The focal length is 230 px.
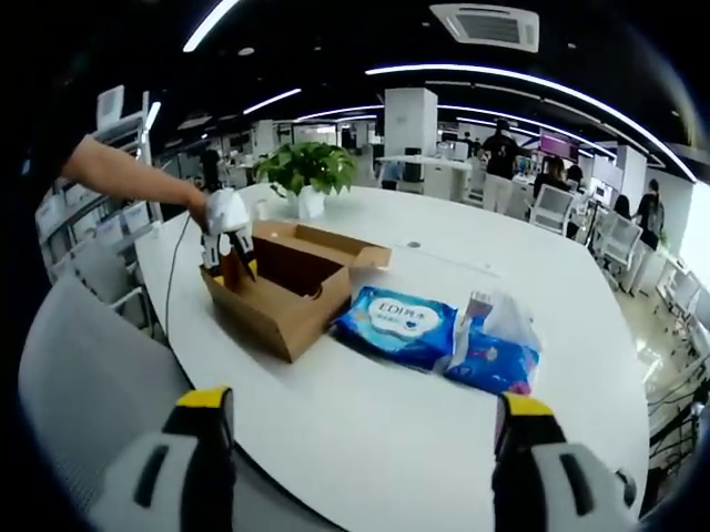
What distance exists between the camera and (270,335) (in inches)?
12.25

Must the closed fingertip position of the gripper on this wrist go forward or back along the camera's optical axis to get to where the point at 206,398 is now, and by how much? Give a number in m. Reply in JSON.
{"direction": "back", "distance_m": 0.049}

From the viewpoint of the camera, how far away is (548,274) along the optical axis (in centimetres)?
51.6

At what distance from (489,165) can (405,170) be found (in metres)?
2.287

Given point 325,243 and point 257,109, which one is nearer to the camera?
point 325,243

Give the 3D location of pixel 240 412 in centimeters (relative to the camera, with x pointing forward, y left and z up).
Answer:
(24.8, 17.0, -17.4)

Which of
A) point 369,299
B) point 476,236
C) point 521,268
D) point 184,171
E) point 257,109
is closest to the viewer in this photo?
point 369,299

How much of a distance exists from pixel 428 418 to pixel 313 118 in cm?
717.0

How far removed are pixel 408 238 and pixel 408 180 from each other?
4.268 metres

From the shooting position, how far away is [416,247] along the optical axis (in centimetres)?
62.9

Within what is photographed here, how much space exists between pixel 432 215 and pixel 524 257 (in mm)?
398

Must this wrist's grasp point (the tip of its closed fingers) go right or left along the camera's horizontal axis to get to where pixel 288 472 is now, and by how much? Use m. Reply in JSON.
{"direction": "left", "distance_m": 0.098}

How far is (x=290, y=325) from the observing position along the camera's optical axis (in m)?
0.294

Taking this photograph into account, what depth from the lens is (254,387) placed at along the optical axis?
285 millimetres

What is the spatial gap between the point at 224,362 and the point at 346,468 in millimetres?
249

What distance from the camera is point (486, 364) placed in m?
0.266

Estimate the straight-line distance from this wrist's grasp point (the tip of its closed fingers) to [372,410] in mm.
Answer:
171

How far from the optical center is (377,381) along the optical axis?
0.300 metres

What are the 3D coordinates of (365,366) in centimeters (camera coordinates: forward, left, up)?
(32.3, 0.1, -11.8)

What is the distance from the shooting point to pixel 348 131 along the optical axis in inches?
209.57

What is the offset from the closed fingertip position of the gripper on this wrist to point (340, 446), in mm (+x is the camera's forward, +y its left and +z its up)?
(96, 41, -133)

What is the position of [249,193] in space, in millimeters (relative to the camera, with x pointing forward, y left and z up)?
(1436, 840, 658)

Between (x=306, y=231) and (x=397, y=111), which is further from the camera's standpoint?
(x=397, y=111)

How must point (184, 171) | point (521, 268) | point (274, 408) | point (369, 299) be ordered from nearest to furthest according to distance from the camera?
point (274, 408)
point (369, 299)
point (521, 268)
point (184, 171)

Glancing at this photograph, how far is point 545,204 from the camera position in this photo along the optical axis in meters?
1.829

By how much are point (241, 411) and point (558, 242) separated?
113.7 cm

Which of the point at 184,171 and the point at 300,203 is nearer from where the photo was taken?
the point at 300,203
